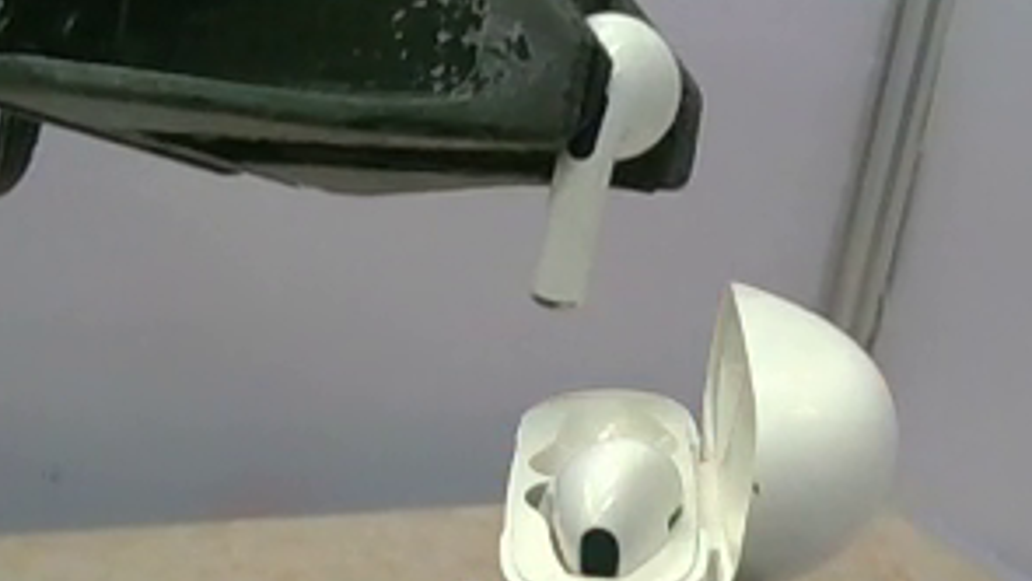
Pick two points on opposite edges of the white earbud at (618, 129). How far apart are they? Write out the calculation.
Real size ≈ 3.1 cm
Opposite edges: (578, 301), (643, 25)
Size in the image = √((643 - 578)² + (301 - 25)²) = 284 px
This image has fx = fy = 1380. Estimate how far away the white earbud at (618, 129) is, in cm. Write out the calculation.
Distance from the camera = focal length · real size / size in the image = 1380 · 3.1 / 284 = 15.1 cm
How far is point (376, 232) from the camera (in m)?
0.799
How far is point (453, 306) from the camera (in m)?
0.841
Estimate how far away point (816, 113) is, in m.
0.916
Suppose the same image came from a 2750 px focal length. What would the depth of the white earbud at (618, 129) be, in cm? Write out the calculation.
Distance from the camera = focal length · real size / size in the image = 2750 · 3.1 / 284 = 30.0 cm
